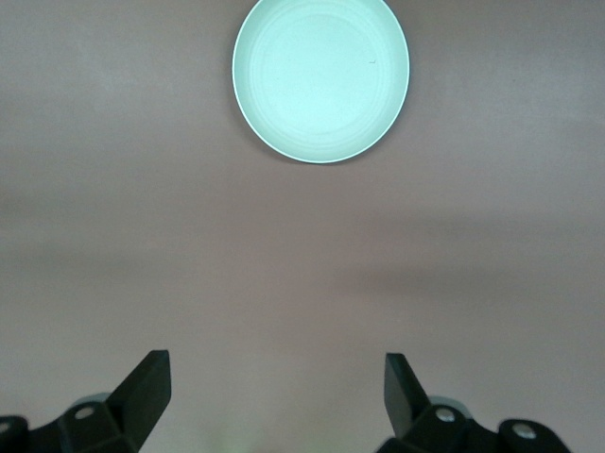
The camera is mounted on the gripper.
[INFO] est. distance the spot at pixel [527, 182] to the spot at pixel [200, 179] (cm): 47.2
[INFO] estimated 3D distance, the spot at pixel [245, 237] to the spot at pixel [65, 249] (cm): 27.0
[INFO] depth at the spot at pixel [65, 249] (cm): 54.3
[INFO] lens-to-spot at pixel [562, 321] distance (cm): 58.3
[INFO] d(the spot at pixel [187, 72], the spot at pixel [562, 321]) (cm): 68.3
